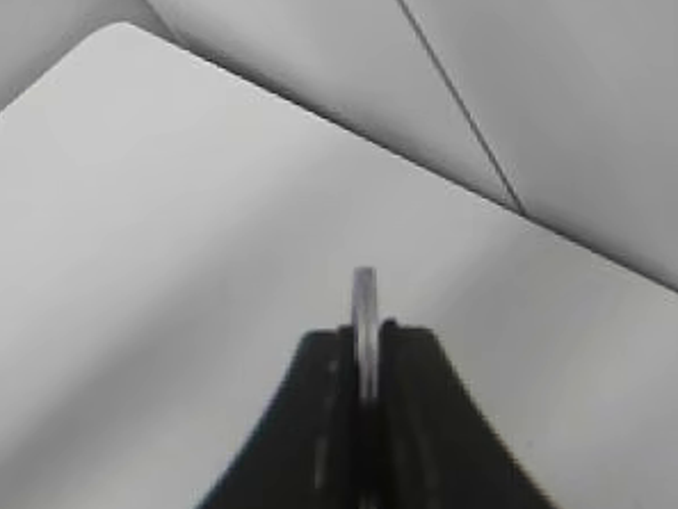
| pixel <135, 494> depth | 42.5 centimeters |
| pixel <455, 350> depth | 38.8 centimeters |
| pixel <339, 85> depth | 49.1 centimeters |
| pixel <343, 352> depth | 11.1 centimeters |
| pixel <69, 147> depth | 64.2 centimeters |
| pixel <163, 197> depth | 55.2 centimeters |
